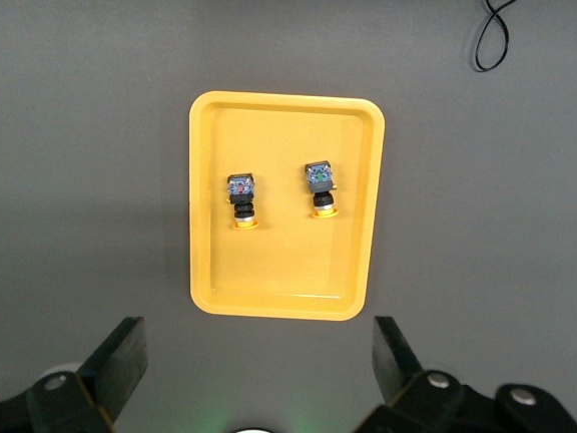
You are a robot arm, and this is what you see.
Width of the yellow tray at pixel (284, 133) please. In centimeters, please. 26.7 centimeters
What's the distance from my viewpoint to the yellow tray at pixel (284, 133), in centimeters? 55.8 centimeters
